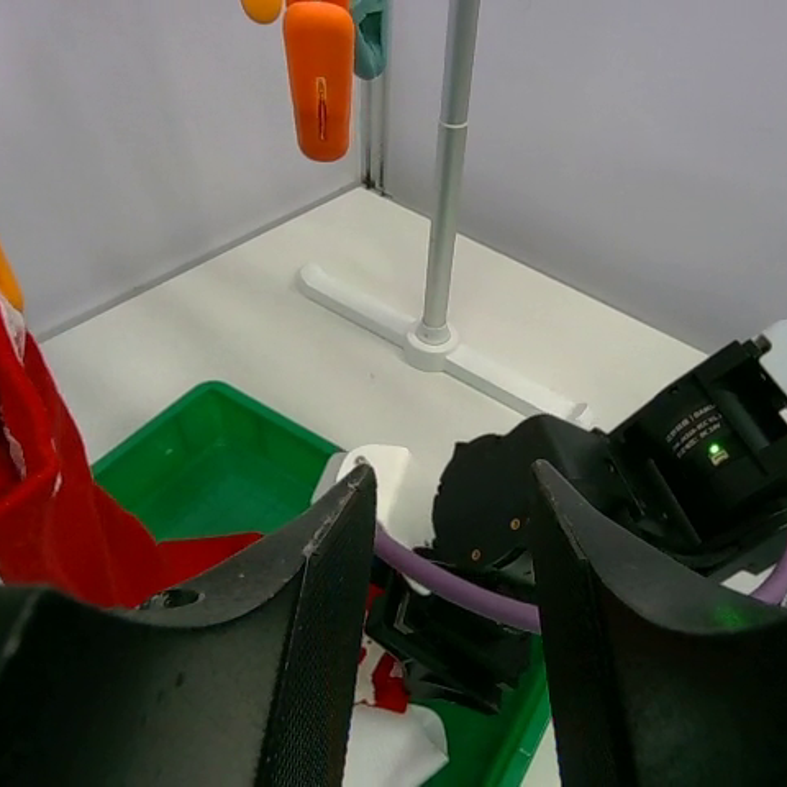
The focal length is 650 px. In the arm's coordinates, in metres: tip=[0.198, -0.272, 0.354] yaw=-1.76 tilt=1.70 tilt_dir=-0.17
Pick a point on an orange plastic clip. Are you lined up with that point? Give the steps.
Orange plastic clip: pixel (318, 28)
Where the gripper would land, going straight down: below the picture
Gap right in the picture ≈ -0.062 m
Gap up in the picture ≈ 0.215 m
Picture right, in the arm's axes = (cos(yaw), sin(yaw)) = (cos(-1.76), sin(-1.76)) = (-0.188, -0.982)
Picture up, in the arm's axes = (-sin(yaw), cos(yaw)) = (0.982, -0.188)
Move = gap right × picture right + gap up × picture up = -0.062 × (-0.188, -0.982) + 0.215 × (0.982, -0.188) = (0.223, 0.020) m
New position = tip + move = (0.198, -0.272) + (0.223, 0.020) = (0.421, -0.252) m
Length of the move = √(0.223² + 0.020²) = 0.224 m
Lined up (within 0.02 m)? 0.224 ≥ 0.02, so no
